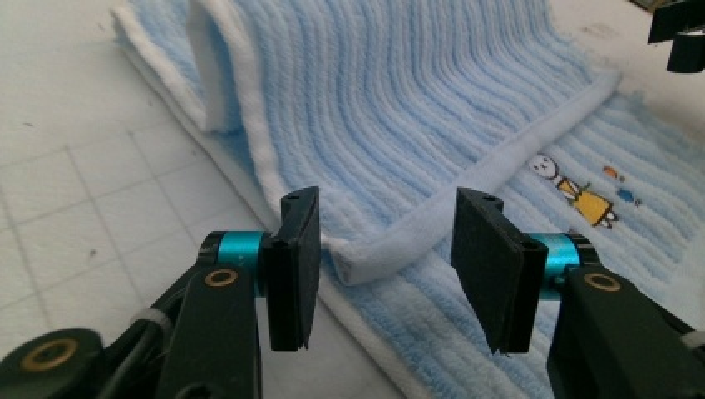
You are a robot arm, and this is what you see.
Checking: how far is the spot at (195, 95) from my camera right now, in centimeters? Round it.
15 cm
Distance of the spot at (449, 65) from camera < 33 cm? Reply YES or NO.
YES
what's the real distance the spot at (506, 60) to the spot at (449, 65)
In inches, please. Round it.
2 in
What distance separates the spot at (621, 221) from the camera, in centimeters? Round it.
17 cm
